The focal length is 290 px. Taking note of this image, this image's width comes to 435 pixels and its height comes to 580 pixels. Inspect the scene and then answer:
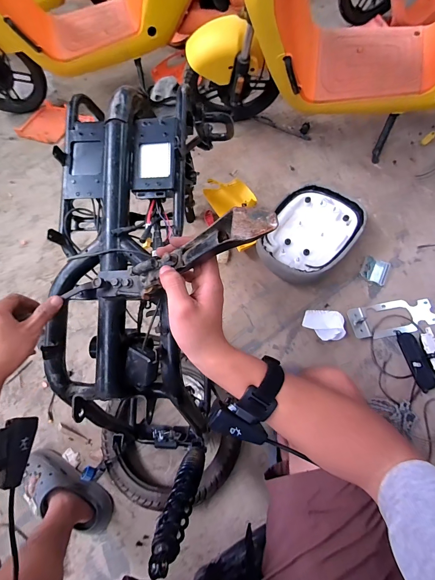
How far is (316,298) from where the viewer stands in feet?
2.98

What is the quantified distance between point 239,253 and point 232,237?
2.483 ft

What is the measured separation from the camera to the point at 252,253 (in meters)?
0.97

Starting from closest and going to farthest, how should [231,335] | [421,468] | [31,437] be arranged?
1. [421,468]
2. [31,437]
3. [231,335]

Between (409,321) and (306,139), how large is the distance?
835 mm

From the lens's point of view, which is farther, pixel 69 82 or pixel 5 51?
pixel 69 82

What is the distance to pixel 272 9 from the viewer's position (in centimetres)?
68.1

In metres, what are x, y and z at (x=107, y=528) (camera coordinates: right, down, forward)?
(-0.272, 0.588, 0.705)

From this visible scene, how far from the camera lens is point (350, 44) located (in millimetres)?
949

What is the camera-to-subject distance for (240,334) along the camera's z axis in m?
0.89

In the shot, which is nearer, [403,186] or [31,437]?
[31,437]

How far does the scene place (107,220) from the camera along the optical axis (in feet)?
1.49

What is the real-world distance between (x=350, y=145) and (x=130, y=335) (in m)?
1.18

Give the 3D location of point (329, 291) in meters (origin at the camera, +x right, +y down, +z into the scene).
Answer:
(0.359, 0.003, 0.921)

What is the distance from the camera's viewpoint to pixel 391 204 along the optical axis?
1059 millimetres

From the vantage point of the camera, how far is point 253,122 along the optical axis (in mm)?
1294

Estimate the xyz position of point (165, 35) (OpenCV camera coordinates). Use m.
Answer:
(-0.229, -1.125, 1.265)

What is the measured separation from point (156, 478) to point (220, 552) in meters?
0.22

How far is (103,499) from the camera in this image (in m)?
0.72

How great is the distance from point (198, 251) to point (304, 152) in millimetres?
1096

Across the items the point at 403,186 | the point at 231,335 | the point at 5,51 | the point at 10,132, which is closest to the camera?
the point at 231,335

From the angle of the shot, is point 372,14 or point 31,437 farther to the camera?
point 372,14

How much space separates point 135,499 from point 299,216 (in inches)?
36.62
